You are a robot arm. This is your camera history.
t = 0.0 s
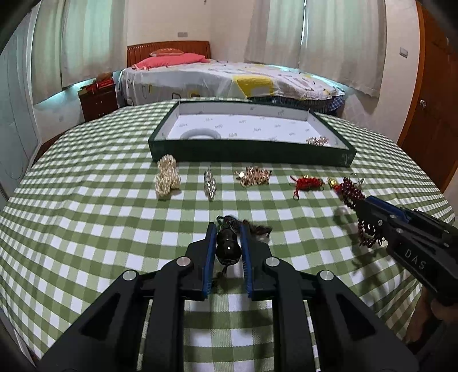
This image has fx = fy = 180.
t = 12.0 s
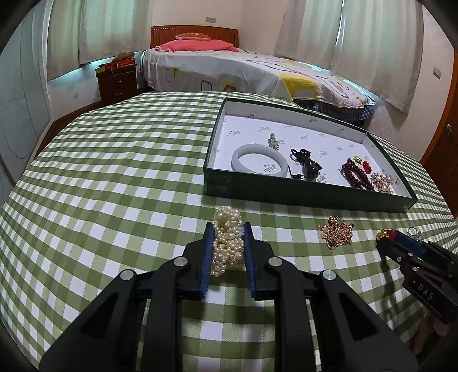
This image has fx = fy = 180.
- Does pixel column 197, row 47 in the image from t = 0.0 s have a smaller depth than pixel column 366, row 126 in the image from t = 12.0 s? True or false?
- False
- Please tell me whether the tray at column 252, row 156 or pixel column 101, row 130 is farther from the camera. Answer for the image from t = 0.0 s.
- Pixel column 101, row 130
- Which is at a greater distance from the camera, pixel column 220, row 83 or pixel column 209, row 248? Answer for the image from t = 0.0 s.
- Pixel column 220, row 83
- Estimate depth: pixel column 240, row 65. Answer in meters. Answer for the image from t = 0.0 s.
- 1.333 m
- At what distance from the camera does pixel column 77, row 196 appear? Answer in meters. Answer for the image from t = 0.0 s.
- 0.172 m
